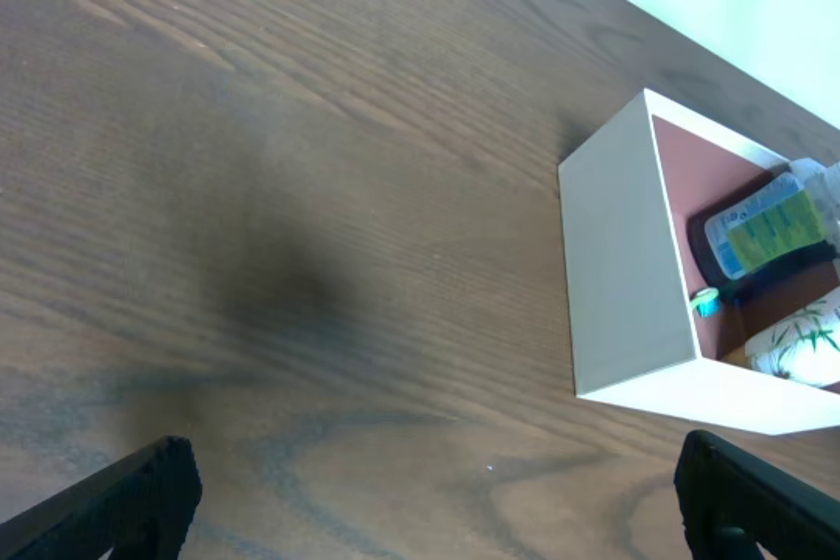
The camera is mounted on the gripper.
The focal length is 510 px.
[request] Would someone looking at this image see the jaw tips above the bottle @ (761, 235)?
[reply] no
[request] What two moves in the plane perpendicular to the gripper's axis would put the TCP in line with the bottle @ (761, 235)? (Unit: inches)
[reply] right: 9.9 and down: 2.5
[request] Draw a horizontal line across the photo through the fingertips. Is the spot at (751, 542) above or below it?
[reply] below
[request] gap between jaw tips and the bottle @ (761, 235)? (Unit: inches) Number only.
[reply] 15.1
